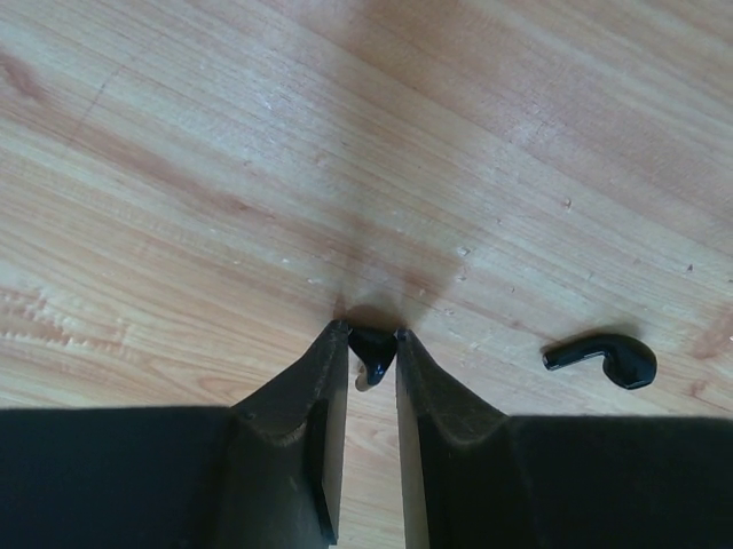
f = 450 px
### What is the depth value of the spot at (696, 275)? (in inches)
It's 5.0 in away.

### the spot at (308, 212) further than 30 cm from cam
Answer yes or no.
No.

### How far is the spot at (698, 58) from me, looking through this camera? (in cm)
Roughly 9.2 cm from the viewpoint.

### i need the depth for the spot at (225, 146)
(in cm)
11.1 cm, roughly.

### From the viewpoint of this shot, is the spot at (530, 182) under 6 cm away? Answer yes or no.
No.

